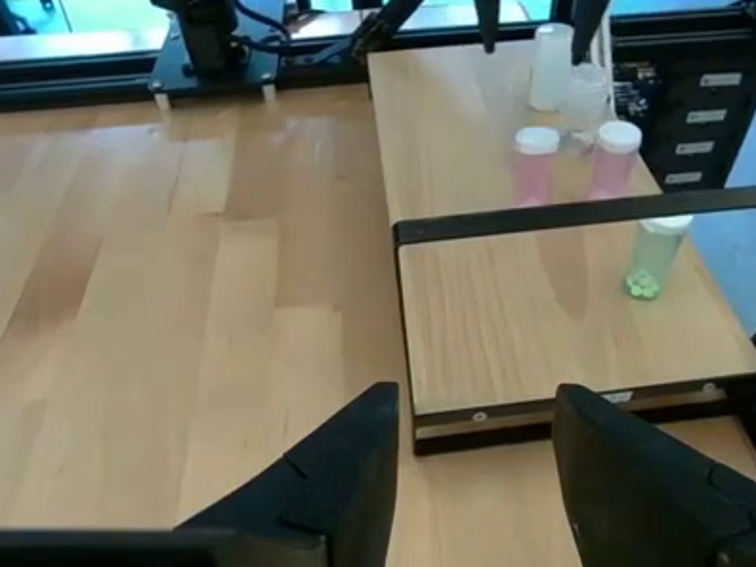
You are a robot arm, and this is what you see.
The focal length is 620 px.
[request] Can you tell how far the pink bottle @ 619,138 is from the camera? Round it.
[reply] 39 cm
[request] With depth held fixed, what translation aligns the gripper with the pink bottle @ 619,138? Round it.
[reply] Right 11 cm, up 2 cm
